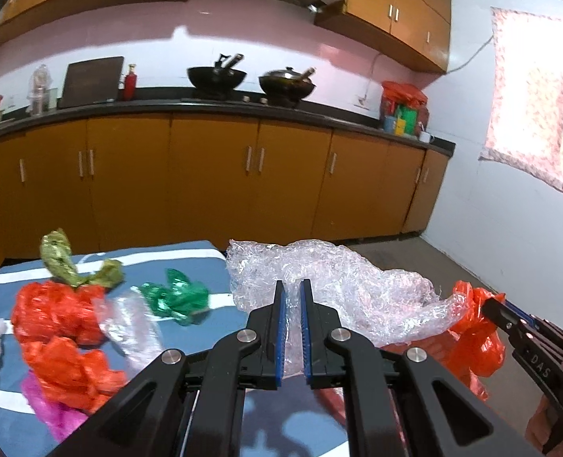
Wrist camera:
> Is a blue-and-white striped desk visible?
yes
